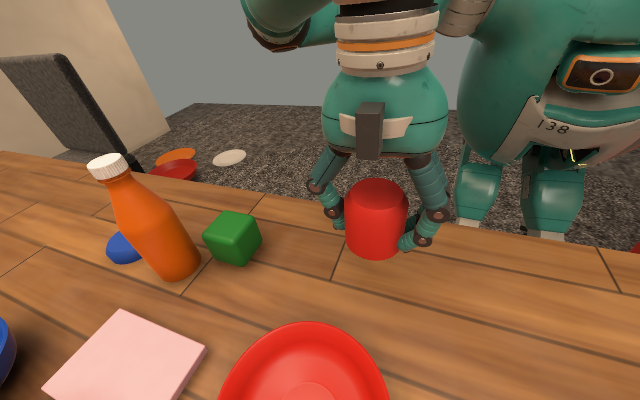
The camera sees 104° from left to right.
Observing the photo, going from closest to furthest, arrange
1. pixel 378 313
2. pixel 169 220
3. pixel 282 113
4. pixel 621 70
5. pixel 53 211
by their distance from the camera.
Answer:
pixel 378 313 → pixel 169 220 → pixel 621 70 → pixel 53 211 → pixel 282 113

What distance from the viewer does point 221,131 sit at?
2820 mm

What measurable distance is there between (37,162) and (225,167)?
146.0 cm

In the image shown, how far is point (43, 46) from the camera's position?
193.3 centimetres

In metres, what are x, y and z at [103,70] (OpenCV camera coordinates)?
(-1.969, -1.178, 2.308)

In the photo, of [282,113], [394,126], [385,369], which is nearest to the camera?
[394,126]

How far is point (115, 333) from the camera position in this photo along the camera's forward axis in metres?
0.295

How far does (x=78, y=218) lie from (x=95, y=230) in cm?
7.5

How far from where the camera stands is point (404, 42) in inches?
5.28

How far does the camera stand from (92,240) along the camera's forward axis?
0.444 metres

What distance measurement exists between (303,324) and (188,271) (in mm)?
200

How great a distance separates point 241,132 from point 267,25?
8.669 ft

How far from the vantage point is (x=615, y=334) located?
9.92 inches

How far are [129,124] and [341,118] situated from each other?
317.8cm

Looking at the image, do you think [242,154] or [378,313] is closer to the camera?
[378,313]

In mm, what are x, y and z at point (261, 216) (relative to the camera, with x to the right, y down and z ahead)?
(-103, 29, 446)

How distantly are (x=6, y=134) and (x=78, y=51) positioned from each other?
0.862 meters

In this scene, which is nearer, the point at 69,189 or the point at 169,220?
the point at 169,220

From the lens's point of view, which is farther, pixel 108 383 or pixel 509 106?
pixel 509 106

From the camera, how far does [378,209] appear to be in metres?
0.216

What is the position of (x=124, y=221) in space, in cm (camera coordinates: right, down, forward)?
(-22.0, 2.4, 28.5)

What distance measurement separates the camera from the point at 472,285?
1.007ft

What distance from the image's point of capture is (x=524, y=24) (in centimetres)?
40.5
